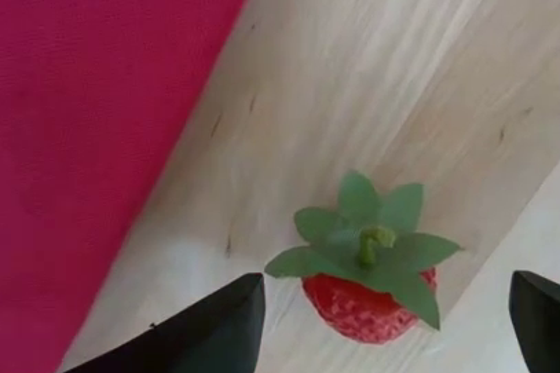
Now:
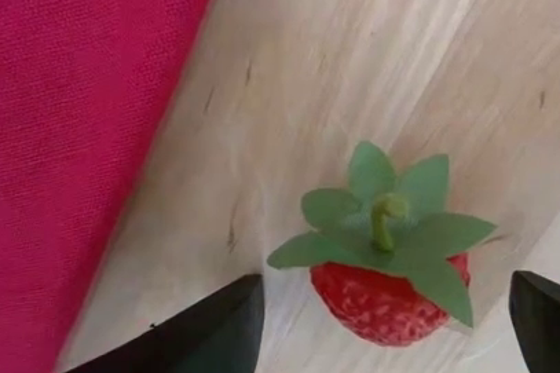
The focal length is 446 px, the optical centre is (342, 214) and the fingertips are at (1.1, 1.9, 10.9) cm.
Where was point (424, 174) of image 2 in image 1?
[402, 201]
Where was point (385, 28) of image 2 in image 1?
[372, 71]
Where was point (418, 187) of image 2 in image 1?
[397, 212]
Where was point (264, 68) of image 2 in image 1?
[266, 100]
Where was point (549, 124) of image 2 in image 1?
[505, 157]
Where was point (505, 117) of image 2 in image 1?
[469, 150]
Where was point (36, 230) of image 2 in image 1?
[52, 237]
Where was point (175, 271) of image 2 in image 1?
[176, 275]
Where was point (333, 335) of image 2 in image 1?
[316, 331]
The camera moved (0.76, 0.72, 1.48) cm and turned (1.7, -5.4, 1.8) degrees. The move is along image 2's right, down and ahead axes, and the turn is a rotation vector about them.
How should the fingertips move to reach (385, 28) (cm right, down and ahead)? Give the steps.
Match in image 1: (372, 71)
Lens distortion: small
Without the rotation = (372, 71) rotated by (-1.7, 5.4, -1.8) degrees = (410, 83)
Disparity in y = 83 - 28 = 55 px
Pixels from centre = 83 - 214 = -131 px
Depth = (focal length * move down - pixels from centre * move ahead) / disparity = (446 * 0.72 - (-131) * 1.48) / 55 = (321.12 - (-193.88)) / 55 = 515 / 55 = 9.4 cm
Right of the camera = (x - centre x) * depth / focal length = (385 - 342) * 9.4 / 446 = 0.9 cm
Down from the camera = (y - centre y) * depth / focal length = (28 - 214) * 9.4 / 446 = -3.9 cm
From the fingertips = (right, down, depth) - fingertips = (0.9, -3.9, 9.4) - (1.1, 1.9, 10.9) = (-0.2, -5.8, -1.5) cm
Between the fingers? no
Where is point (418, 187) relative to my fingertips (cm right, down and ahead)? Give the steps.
Match in image 1: (397, 212)
Lens distortion: small
Without the rotation = (397, 212) rotated by (-1.7, 5.4, -1.8) degrees = (440, 223)
Disparity in y = 223 - 187 = 36 px
Pixels from centre = 223 - 214 = 9 px
Depth = (focal length * move down - pixels from centre * move ahead) / disparity = (446 * 0.72 - 9 * 1.48) / 36 = (321.12 - 13.32) / 36 = 307.8 / 36 = 8.6 cm
Right of the camera = (x - centre x) * depth / focal length = (418 - 342) * 8.6 / 446 = 1.5 cm
Down from the camera = (y - centre y) * depth / focal length = (187 - 214) * 8.6 / 446 = -0.5 cm
From the fingertips = (right, down, depth) - fingertips = (1.5, -0.5, 8.6) - (1.1, 1.9, 10.9) = (0.4, -2.4, -2.3) cm
Between the fingers? no
